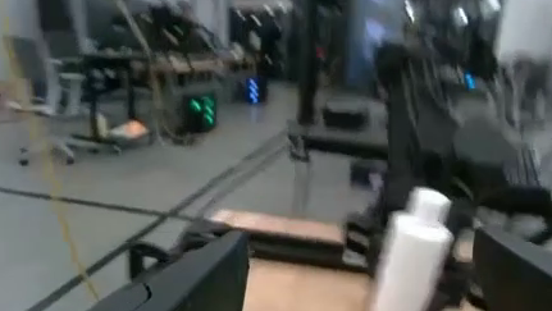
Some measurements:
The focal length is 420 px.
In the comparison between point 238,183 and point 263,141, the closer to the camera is point 238,183.
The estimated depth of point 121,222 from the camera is 9 feet.
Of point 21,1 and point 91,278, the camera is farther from point 21,1.
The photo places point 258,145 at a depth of 15 feet.
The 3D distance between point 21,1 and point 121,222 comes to 12 feet.
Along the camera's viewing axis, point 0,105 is 19 feet out.
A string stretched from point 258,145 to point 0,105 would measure 12 feet.
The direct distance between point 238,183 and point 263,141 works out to 4 feet.
